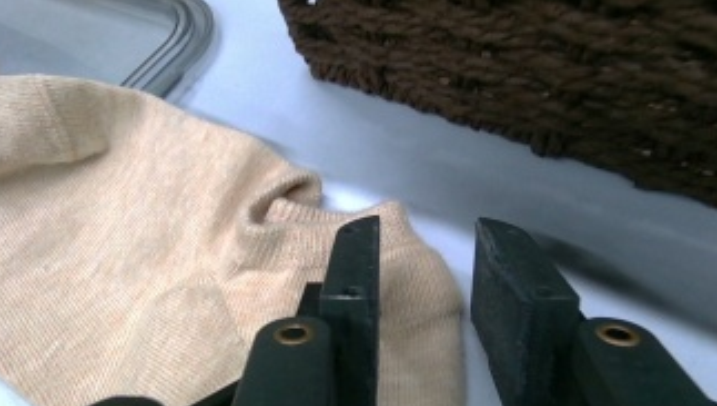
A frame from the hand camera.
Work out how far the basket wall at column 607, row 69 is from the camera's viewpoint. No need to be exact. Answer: approximately 10cm
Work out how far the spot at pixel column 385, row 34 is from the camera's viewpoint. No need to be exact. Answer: approximately 13cm
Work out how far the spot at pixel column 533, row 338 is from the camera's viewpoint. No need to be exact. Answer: approximately 7cm
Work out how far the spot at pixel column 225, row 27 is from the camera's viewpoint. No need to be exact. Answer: approximately 19cm
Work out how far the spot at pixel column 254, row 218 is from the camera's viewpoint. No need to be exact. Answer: approximately 11cm
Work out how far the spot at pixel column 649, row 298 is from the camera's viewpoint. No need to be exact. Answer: approximately 11cm
